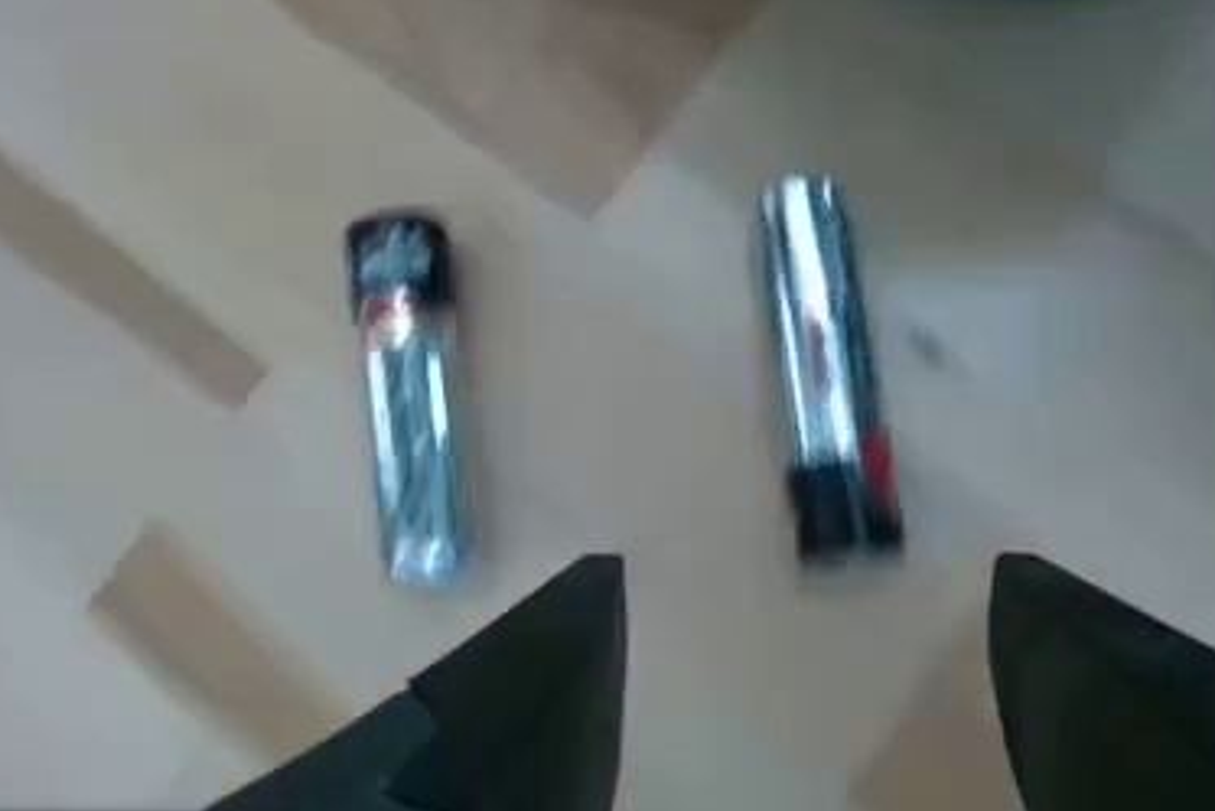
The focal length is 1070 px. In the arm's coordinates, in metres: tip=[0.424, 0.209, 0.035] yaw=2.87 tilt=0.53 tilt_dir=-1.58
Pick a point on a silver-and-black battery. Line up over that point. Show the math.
Silver-and-black battery: pixel (838, 470)
Going straight down, the gripper lands at: (817, 601)
Gap right in the image ≈ 0.004 m
Gap up in the image ≈ 0.017 m
Image right, in the arm's axes = (cos(yaw), sin(yaw)) = (cos(2.87), sin(2.87)) = (-0.963, 0.268)
Image up, in the arm's axes = (-sin(yaw), cos(yaw)) = (-0.268, -0.963)
Move = gap right · image right + gap up · image up = 0.004 · (-0.963, 0.268) + 0.017 · (-0.268, -0.963) = (-0.008, -0.015) m
Goal = tip + move = (0.424, 0.209) + (-0.008, -0.015) = (0.416, 0.194) m
Distance to move = √((-0.008)² + (-0.015)²) = 0.017 m
Lined up to begin with (within 0.02 m)? 0.017 < 0.02, so yes
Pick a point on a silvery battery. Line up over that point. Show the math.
Silvery battery: pixel (399, 249)
Going straight down, the gripper lands at: (817, 601)
Gap right in the image ≈ -0.056 m
Gap up in the image ≈ 0.048 m
Image right, in the arm's axes = (cos(yaw), sin(yaw)) = (cos(2.87), sin(2.87)) = (-0.963, 0.268)
Image up, in the arm's axes = (-sin(yaw), cos(yaw)) = (-0.268, -0.963)
Move = gap right · image right + gap up · image up = -0.056 · (-0.963, 0.268) + 0.048 · (-0.268, -0.963) = (0.041, -0.061) m
Goal = tip + move = (0.424, 0.209) + (0.041, -0.061) = (0.465, 0.148) m
Distance to move = √(0.041² + (-0.061)²) = 0.073 m
Lined up to begin with (within 0.02 m)? 0.073 ≥ 0.02, so no
